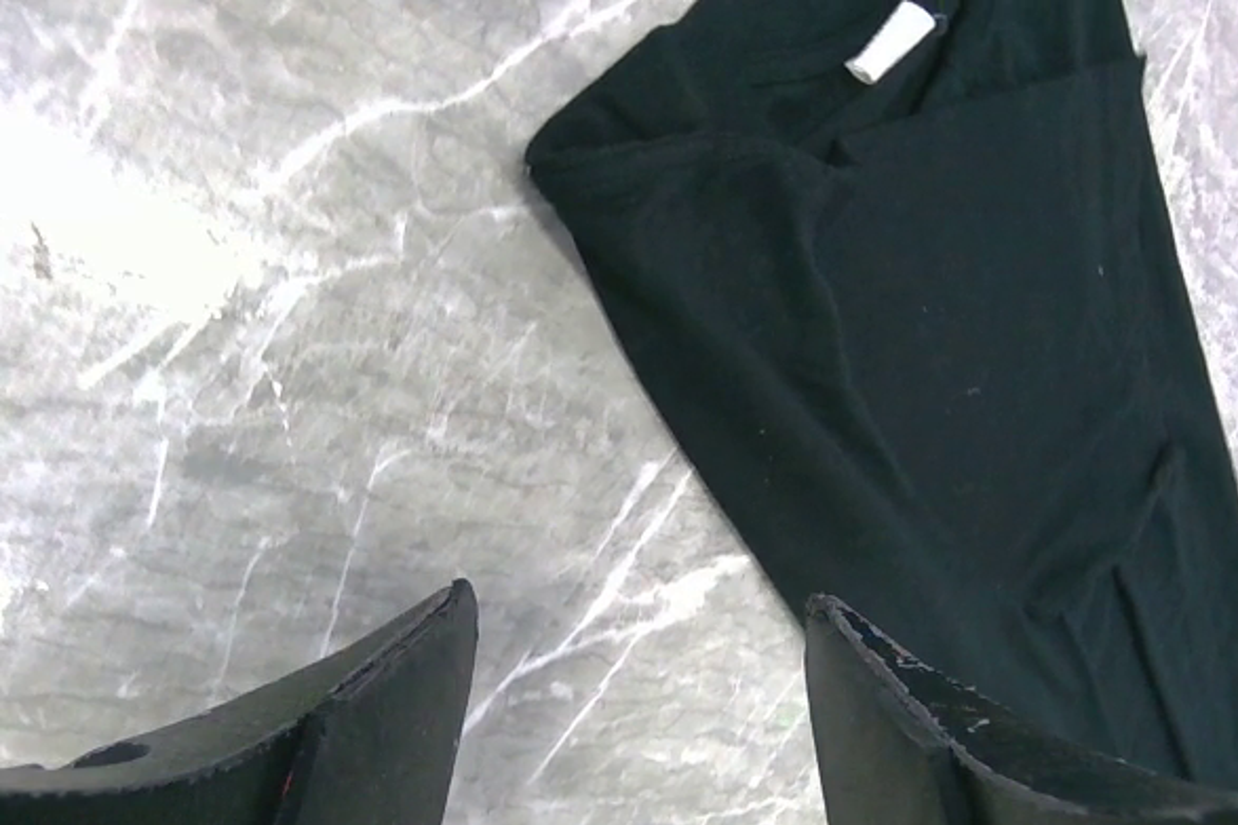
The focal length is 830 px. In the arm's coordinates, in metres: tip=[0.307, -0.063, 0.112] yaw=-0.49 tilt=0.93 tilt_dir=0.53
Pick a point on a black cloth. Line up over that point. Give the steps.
Black cloth: at (897, 304)
Going straight down, the gripper lands at: (448, 534)
Error right in the picture ≈ 0.170 m
Error up in the picture ≈ 0.075 m
Picture right, in the arm's axes = (cos(yaw), sin(yaw)) = (cos(-0.49), sin(-0.49)) = (0.882, -0.471)
Picture up, in the arm's axes = (-sin(yaw), cos(yaw)) = (0.471, 0.882)
Move = error right · picture right + error up · picture up = 0.170 · (0.882, -0.471) + 0.075 · (0.471, 0.882) = (0.185, -0.014) m
Target = tip + move = (0.307, -0.063) + (0.185, -0.014) = (0.492, -0.077) m
Length of the move = √(0.185² + (-0.014)²) = 0.186 m
Lined up before the move (within 0.02 m)? 0.186 ≥ 0.02, so no
